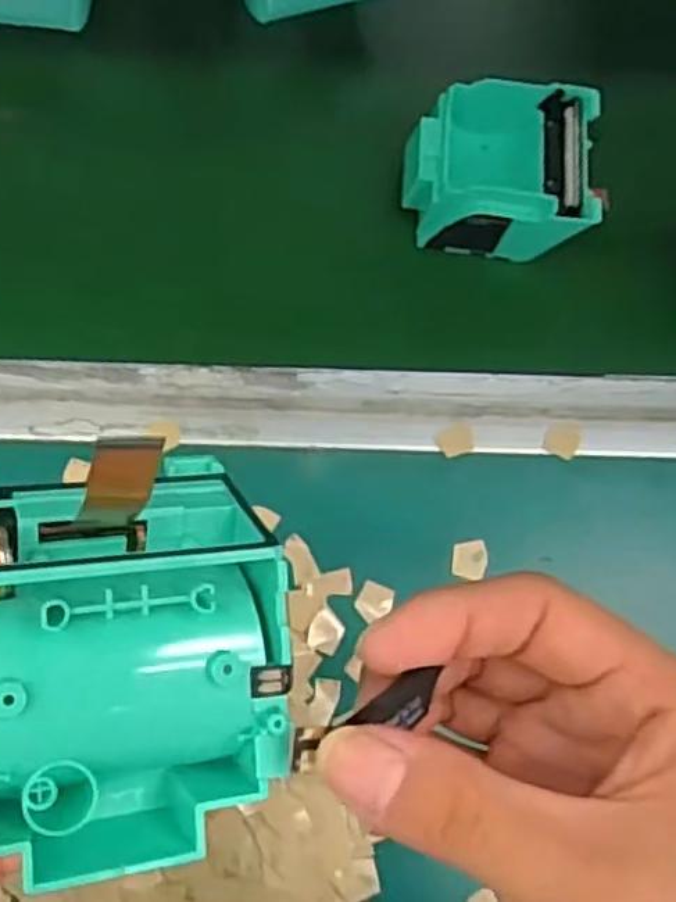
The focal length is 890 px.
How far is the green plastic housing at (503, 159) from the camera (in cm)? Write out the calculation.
Edges: (400, 206), (606, 206)
Real size ≈ 9.6 cm
Size in pixels = 606 - 400 = 206 px
Depth = focal length * real size / size in pixels = 890 * 9.6 / 206 = 41.5 cm
